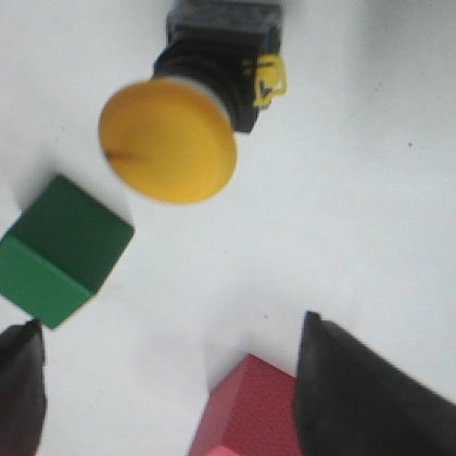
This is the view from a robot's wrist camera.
Which word wrongly describes where the green cube at (55, 252) is relative to the pink cube at (253, 440), right or left?
Answer:
right
Is pulling the green cube at (55, 252) to the left in the photo a way to move it away from the pink cube at (253, 440)?
Answer:
yes
